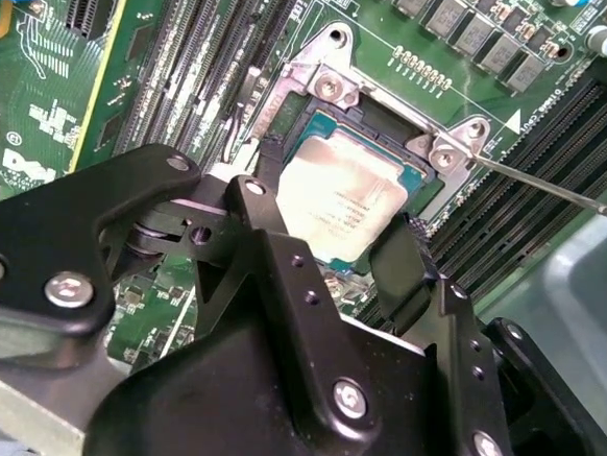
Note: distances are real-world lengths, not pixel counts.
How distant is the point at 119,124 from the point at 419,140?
10.0cm

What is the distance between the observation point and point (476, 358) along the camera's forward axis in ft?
0.295

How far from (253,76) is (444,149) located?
0.067 m

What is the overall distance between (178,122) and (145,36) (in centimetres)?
3.0

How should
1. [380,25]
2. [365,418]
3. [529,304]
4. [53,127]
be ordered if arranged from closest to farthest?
[365,418]
[380,25]
[53,127]
[529,304]

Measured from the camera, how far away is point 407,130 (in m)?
0.141

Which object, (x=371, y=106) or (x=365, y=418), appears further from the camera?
(x=371, y=106)

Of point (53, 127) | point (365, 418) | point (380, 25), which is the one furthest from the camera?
point (53, 127)

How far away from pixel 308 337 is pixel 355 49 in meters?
0.096

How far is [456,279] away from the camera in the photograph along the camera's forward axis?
0.573 feet

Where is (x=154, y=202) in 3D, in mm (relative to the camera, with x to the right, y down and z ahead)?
(-34, -6, 94)

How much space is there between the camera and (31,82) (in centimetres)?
13.7

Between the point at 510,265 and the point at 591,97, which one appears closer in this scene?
the point at 591,97

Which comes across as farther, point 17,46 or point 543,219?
point 543,219

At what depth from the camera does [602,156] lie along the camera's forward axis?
0.142m

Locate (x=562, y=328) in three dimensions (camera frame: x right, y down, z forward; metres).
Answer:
(0.096, 0.037, 0.152)

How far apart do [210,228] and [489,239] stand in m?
0.113

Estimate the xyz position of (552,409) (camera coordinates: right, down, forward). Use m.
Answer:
(0.057, 0.042, 0.095)

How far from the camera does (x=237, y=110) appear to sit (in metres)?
0.138

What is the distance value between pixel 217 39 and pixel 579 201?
0.109 metres

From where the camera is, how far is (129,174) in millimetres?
91

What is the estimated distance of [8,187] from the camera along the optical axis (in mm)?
159

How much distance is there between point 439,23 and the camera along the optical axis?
11.7 centimetres
